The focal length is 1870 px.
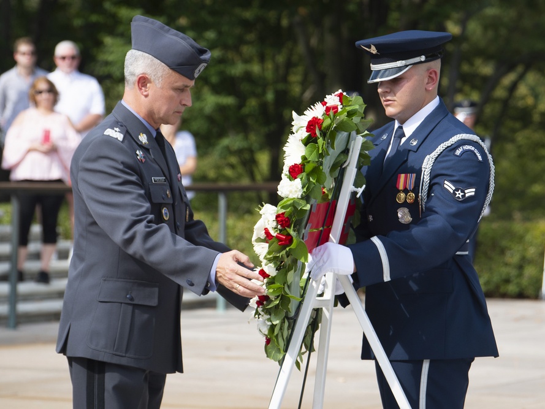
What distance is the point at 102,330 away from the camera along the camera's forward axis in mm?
6616

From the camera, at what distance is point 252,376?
13852 millimetres

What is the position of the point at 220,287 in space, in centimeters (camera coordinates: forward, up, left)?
(723, -32, 20)

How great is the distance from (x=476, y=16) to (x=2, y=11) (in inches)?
446

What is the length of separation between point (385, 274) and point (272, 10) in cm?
2431

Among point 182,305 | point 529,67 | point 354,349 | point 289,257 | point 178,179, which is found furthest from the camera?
point 529,67

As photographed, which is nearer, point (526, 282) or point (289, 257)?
point (289, 257)

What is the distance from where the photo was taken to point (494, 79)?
4344 centimetres

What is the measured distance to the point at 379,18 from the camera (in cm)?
3243

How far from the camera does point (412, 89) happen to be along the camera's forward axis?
7.12 metres

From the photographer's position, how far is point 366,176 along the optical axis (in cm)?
751

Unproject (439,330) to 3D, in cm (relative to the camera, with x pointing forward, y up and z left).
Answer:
(699, -47, -62)

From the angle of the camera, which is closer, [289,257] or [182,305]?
[289,257]

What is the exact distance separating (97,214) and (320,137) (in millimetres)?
858

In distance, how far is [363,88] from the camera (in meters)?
34.2

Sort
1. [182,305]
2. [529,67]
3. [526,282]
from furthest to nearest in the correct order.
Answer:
[529,67]
[526,282]
[182,305]

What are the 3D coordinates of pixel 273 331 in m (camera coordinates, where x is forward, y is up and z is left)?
(6.54, -0.44, 0.00)

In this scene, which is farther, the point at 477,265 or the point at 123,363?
the point at 477,265

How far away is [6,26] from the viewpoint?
145 feet

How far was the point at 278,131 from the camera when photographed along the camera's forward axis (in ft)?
150

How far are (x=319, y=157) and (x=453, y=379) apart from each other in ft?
3.98

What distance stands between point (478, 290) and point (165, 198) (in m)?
1.26

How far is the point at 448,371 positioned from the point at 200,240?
1.21 m
